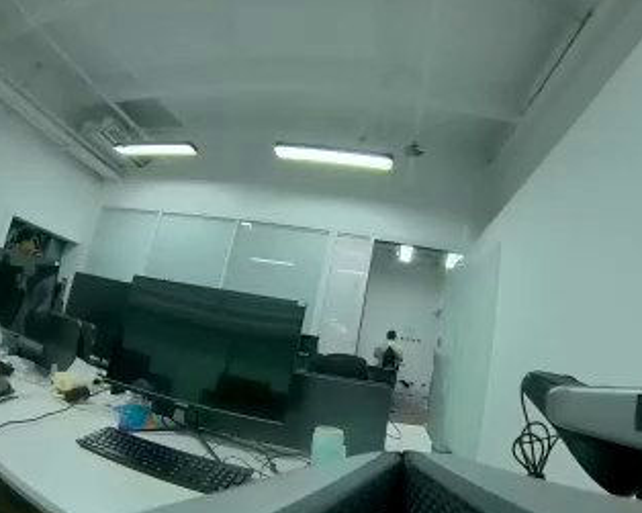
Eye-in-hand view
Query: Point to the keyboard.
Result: <166, 458>
